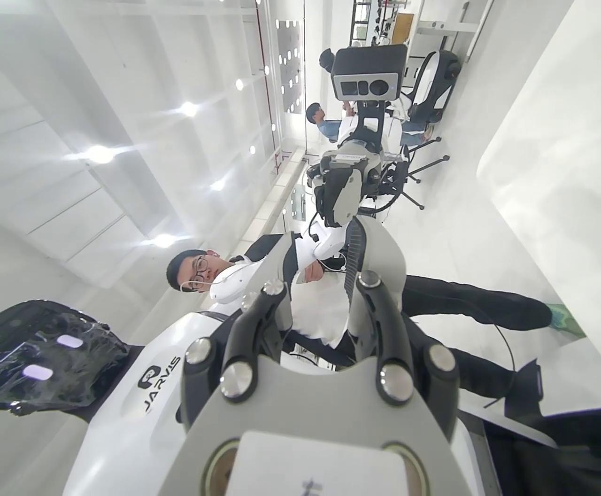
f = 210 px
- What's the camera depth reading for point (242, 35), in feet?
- 14.6 feet
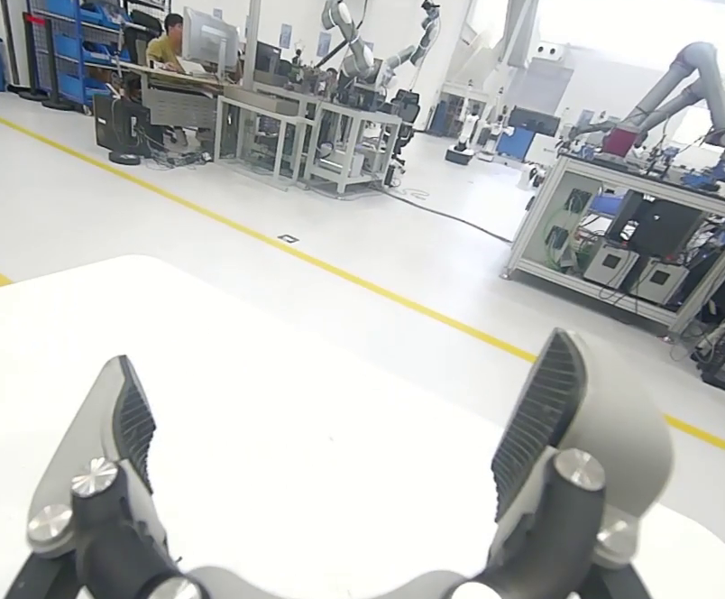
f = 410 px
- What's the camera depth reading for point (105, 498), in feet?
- 0.2 feet
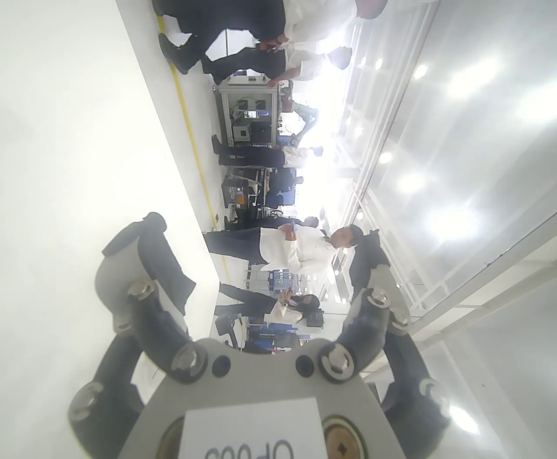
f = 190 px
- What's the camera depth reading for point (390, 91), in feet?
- 14.1 feet
